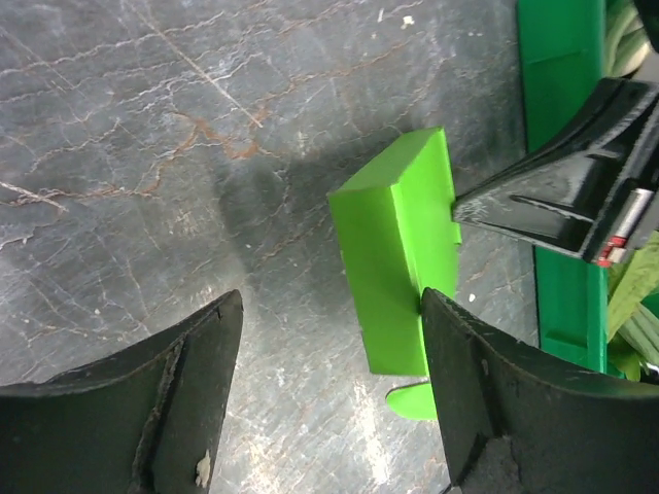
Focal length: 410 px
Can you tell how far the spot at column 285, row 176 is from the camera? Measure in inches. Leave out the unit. 8
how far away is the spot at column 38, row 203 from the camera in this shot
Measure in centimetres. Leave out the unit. 14
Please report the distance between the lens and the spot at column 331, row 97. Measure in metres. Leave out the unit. 0.21
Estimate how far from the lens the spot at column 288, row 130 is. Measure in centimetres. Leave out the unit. 20
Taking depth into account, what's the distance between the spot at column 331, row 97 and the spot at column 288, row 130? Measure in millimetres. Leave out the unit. 32
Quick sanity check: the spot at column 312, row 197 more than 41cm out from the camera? nope
